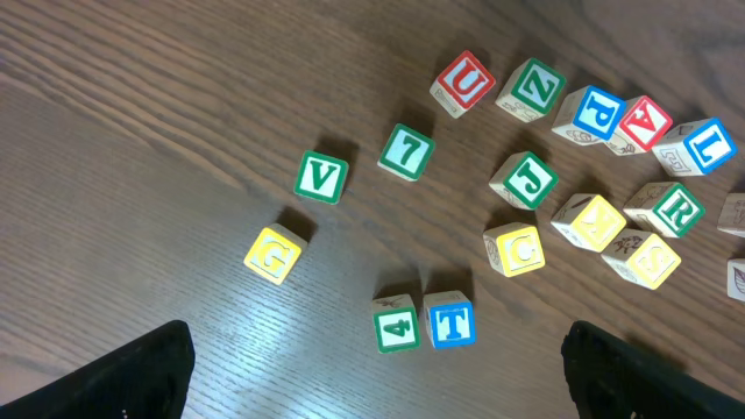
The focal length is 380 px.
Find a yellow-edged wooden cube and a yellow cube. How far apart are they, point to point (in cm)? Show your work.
Yellow-edged wooden cube: pixel (588, 220), depth ≈ 26.2 cm
Yellow cube: pixel (277, 248), depth ≈ 25.6 cm
Gap across the image ≈ 21.5 cm
Depth gap = 26.2 - 25.6 = 0.6 cm
Distance = √(gap across the image² + depth gap²) = √(21.5² + 0.6²) = 21.5 cm
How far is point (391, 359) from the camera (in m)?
0.295
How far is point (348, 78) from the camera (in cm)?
28.1
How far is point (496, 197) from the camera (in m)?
0.290
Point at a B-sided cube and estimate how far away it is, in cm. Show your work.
Position in the image: (640, 256)
Edges: (621, 277), (660, 238)
Size in the image = √((660 - 621)² + (277 - 238)²) = 55 px
Physical size ≈ 3.9 cm
Depth = focal length × physical size / size in the image = 380 × 3.9 / 55 = 26.9 cm
